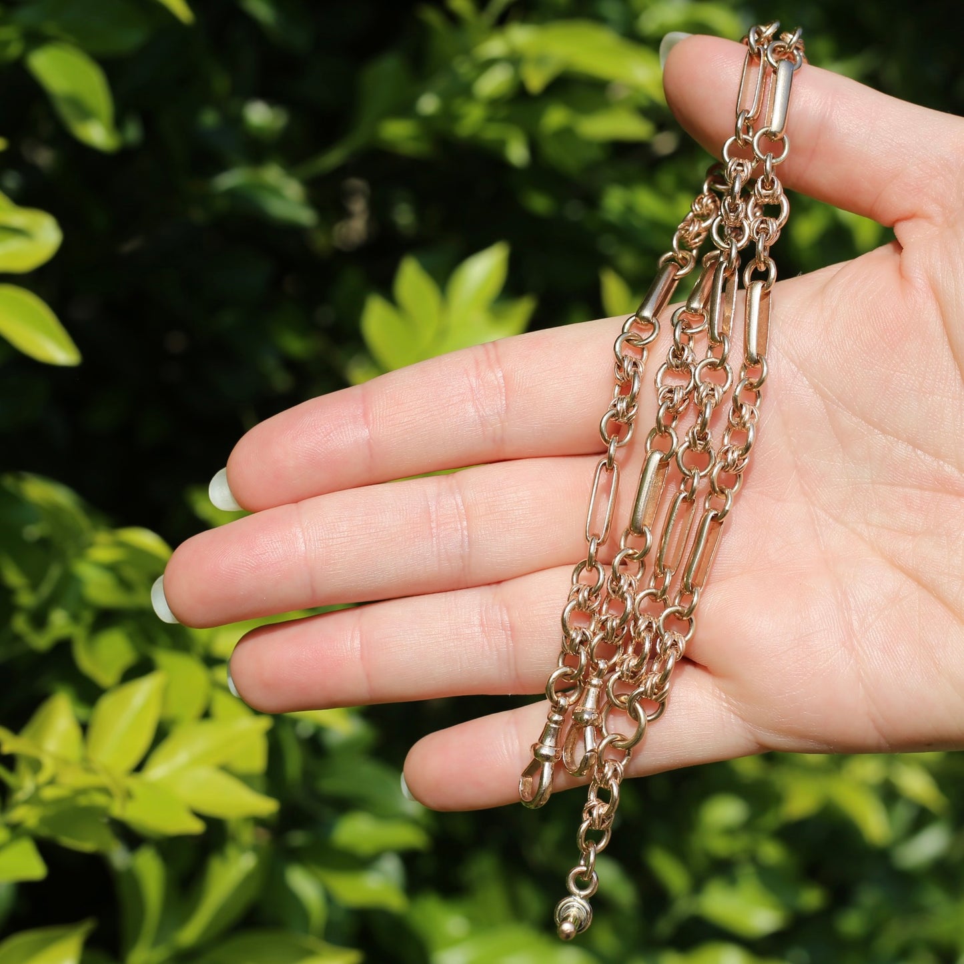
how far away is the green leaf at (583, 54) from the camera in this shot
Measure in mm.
273 millimetres.

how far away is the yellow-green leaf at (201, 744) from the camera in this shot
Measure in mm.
247 millimetres.

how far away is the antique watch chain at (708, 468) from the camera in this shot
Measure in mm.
258 millimetres.

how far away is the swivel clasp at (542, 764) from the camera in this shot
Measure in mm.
260 millimetres.

